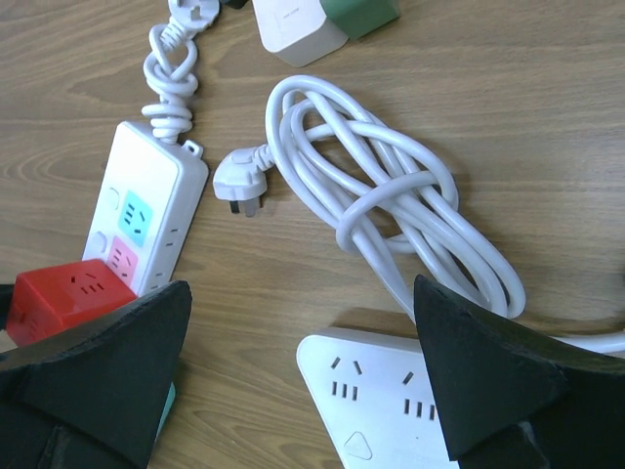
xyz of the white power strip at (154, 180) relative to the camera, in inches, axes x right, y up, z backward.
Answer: [-4.5, 1.6, -11.0]
